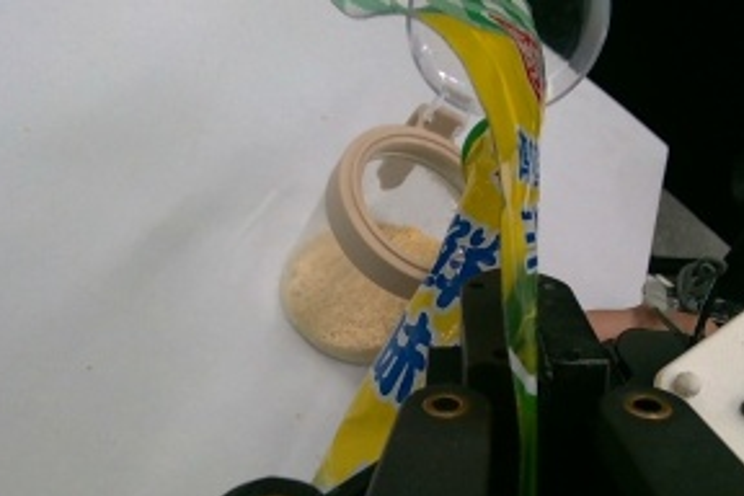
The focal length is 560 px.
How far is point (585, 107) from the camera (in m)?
0.496
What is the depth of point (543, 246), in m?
0.398
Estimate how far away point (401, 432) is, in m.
0.070
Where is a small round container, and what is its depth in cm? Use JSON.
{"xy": [365, 251], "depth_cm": 21.3}
